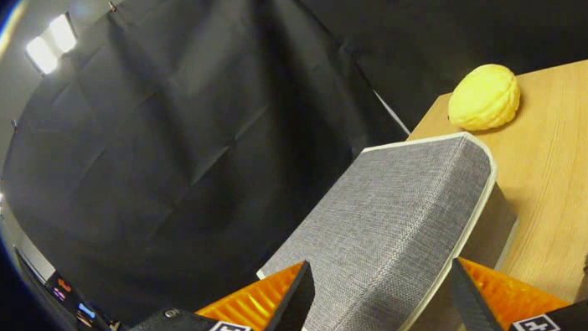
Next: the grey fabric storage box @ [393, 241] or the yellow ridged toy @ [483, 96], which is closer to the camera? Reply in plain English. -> The grey fabric storage box is closest.
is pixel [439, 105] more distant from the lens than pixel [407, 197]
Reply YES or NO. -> YES
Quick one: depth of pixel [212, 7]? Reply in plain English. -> Close to 38 inches.
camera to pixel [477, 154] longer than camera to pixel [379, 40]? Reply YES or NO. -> NO
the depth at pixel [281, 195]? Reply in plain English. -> The camera is 39 inches from pixel [281, 195].
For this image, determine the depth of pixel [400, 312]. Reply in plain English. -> It's 7 inches away.
